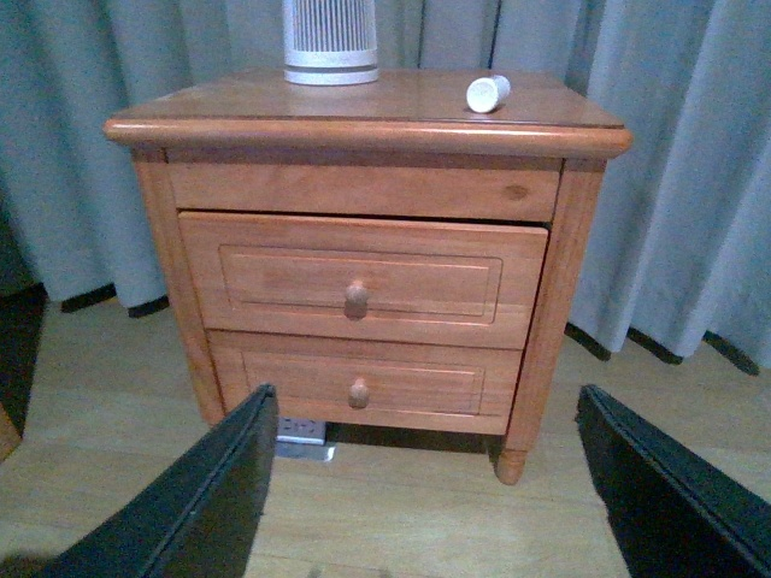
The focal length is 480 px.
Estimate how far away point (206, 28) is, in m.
0.755
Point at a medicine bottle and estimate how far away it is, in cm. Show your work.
Location: (488, 94)
Endpoints: (488, 77), (488, 112)
Size in the image = 112 - 77 = 35 px
Physical size ≈ 3.0 cm
Depth = focal length · physical size / size in the image = 480 · 3.0 / 35 = 41.1 cm
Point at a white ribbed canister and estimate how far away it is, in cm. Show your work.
Location: (330, 41)
Endpoints: (284, 43), (376, 43)
Size in the image = 376 - 284 = 92 px
Physical size ≈ 11.9 cm
Depth = focal length · physical size / size in the image = 480 · 11.9 / 92 = 62.1 cm
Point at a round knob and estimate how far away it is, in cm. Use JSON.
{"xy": [354, 298], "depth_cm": 52.1}
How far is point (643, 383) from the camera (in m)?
0.866
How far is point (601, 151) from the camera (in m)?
0.415
